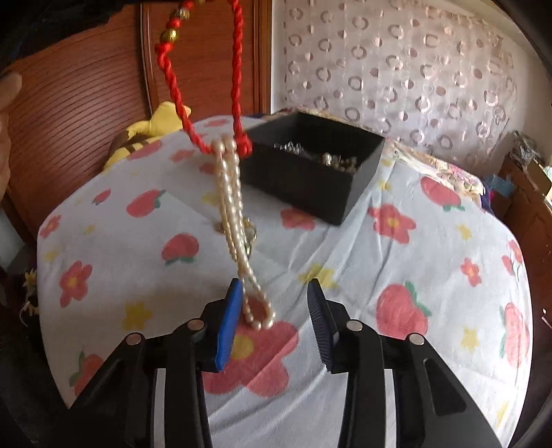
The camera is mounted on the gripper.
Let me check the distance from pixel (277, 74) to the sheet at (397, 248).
Roughly 234.1cm.

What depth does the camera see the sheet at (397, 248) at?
Roughly 16.9cm.

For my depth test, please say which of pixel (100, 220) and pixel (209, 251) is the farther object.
Pixel (100, 220).

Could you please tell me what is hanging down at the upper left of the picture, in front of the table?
It is a beaded strand with a braided cord, like a necklace.

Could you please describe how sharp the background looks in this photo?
Slightly soft and blurry

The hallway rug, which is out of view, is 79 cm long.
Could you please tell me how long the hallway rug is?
79 cm

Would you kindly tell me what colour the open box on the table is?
The open box is black.

